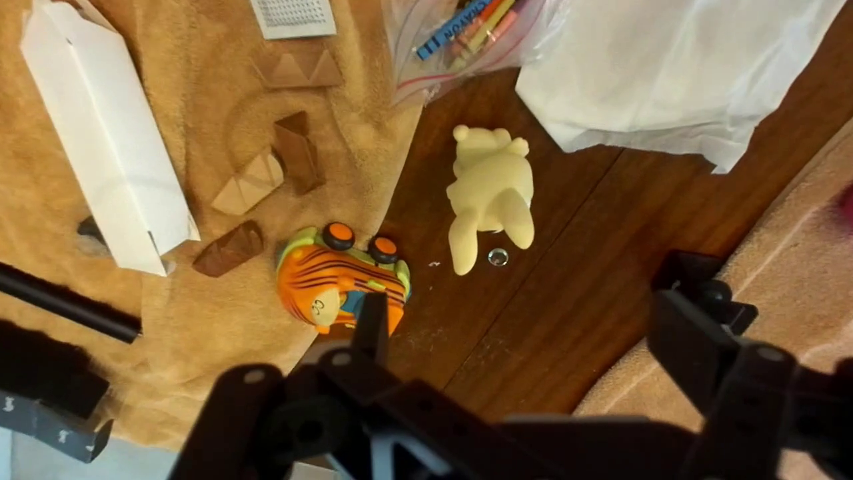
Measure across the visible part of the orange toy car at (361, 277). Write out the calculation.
True size ≈ 11.7 cm
Edge pixels: (277, 277), (410, 278)
Size in the image = √((410 - 277)² + (278 - 277)²) = 133 px
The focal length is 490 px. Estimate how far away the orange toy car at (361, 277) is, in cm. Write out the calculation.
Depth = focal length · true size / size in the image = 490 · 11.7 / 133 = 43.1 cm
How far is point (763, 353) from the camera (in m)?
0.12
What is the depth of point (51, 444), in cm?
52.5
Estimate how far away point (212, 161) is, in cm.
40.0
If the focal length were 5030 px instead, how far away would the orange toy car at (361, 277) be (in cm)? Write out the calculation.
Depth = focal length · true size / size in the image = 5030 · 11.7 / 133 = 442.5 cm
